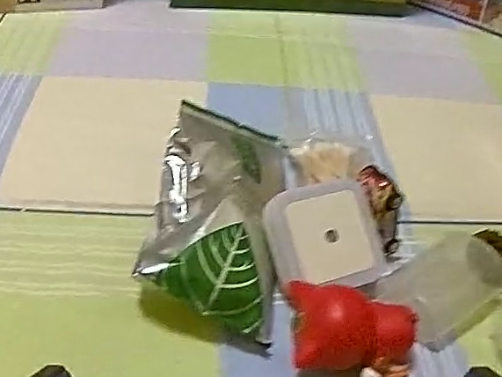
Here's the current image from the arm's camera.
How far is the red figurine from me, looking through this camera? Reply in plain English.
The red figurine sits about 33cm away.
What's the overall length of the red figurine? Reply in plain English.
Approximately 6cm.
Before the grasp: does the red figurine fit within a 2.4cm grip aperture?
no
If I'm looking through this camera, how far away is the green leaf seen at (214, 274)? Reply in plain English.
The green leaf seen at (214, 274) sits about 36cm away.
